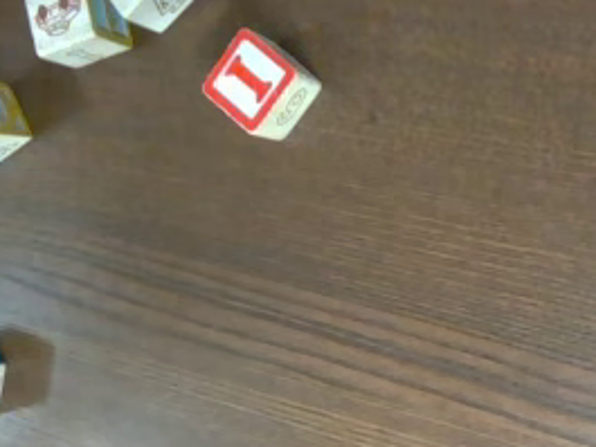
- camera-to-point (x=199, y=250) distance: 13.1 inches
- point (x=594, y=293) depth from viewpoint: 10.7 inches
- distance camera to point (x=473, y=39): 11.3 inches
- point (x=100, y=349) distance from viewpoint: 13.9 inches
- distance from point (x=284, y=28) to point (x=342, y=198): 3.0 inches
- depth at point (x=284, y=28): 12.4 inches
- point (x=342, y=198) distance to camera: 12.1 inches
- point (x=493, y=140) depth value: 11.2 inches
